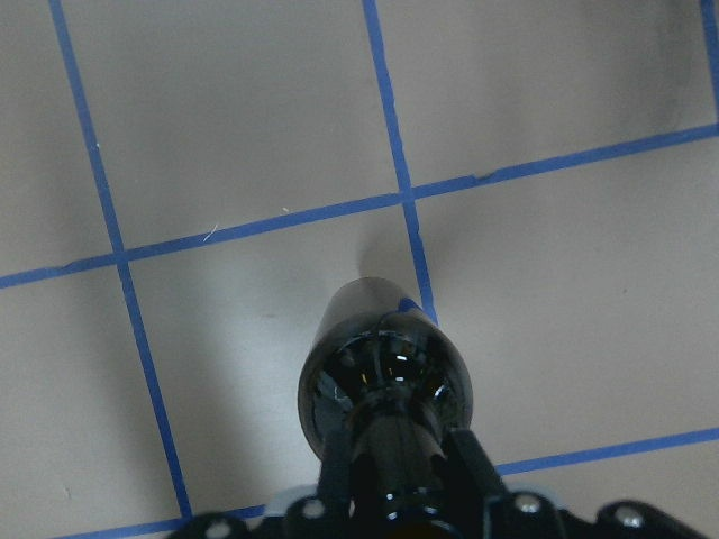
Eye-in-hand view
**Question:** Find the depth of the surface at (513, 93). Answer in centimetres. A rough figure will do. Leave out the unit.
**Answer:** 40

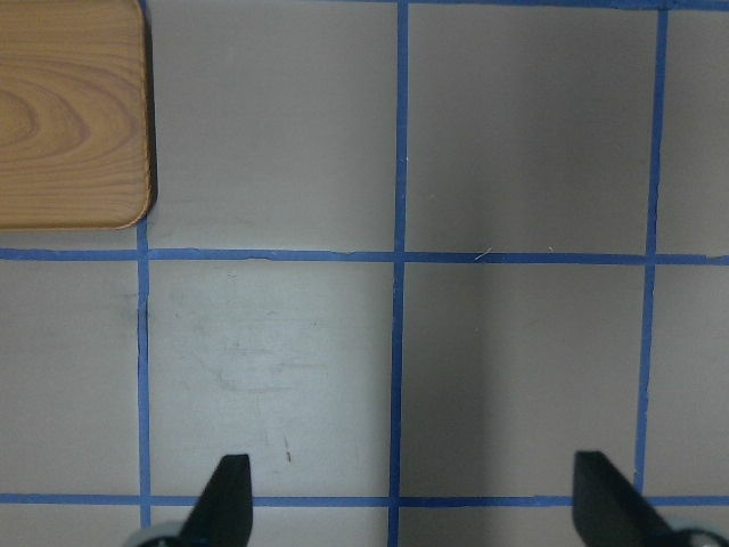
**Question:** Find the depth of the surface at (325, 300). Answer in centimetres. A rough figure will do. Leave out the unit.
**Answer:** 50

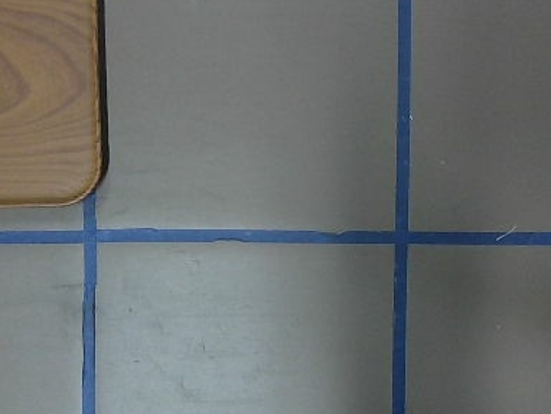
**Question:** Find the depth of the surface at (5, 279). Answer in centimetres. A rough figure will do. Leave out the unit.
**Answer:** 52

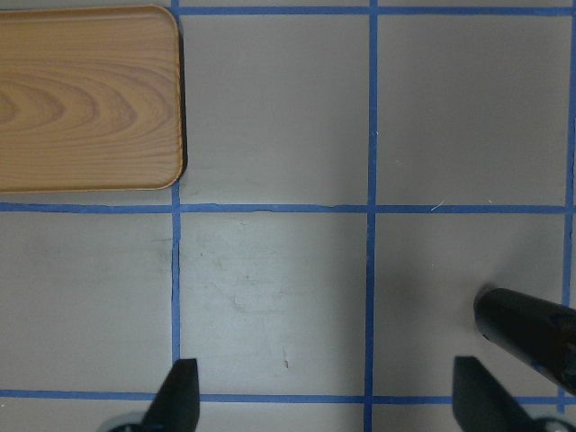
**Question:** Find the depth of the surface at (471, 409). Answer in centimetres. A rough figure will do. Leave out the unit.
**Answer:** 13

